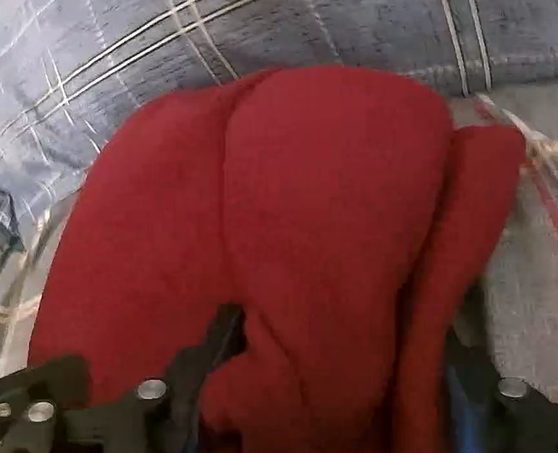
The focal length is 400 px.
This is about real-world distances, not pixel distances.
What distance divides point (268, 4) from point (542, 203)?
7.36 inches

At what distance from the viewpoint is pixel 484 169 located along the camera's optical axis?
12.4cm

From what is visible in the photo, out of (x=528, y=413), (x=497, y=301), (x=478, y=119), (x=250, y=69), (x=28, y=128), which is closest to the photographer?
(x=528, y=413)

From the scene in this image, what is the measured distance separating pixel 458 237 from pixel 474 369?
0.148 ft

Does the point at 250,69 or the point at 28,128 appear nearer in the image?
the point at 250,69

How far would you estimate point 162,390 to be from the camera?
0.08 m

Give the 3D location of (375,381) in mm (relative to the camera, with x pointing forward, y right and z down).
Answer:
(96, 24, 41)

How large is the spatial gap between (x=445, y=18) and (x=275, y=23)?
0.10 m

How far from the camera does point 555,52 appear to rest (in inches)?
6.75

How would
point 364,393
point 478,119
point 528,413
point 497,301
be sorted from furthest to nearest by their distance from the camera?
point 478,119 > point 497,301 > point 364,393 > point 528,413

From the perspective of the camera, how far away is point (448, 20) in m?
0.19

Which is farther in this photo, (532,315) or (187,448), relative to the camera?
(532,315)

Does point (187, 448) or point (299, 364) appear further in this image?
point (299, 364)

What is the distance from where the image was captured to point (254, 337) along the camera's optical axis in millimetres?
100

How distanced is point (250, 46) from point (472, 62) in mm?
139

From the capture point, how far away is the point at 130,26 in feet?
0.82

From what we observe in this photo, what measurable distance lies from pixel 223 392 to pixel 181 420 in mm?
15

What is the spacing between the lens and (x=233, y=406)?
87mm

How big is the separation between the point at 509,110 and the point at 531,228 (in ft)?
0.27

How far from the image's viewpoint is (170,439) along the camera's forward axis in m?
0.07

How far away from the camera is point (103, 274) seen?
143 millimetres

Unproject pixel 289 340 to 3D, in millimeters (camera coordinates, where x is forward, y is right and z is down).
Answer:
(98, 2, 29)

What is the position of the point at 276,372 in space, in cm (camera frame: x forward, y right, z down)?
(9.3, -0.1, 3.6)
